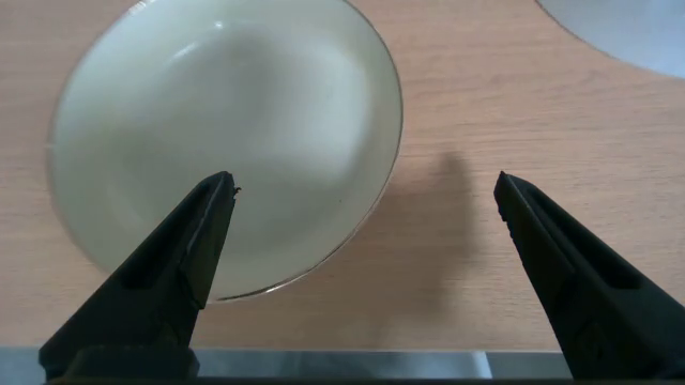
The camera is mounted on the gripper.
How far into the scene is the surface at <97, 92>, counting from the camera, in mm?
166mm.
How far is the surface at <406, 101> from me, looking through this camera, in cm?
17.0cm.
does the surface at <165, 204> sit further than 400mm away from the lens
No.
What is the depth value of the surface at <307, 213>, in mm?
162mm.
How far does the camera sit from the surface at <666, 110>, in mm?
158mm.
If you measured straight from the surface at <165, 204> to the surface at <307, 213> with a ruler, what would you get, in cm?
6.9cm.
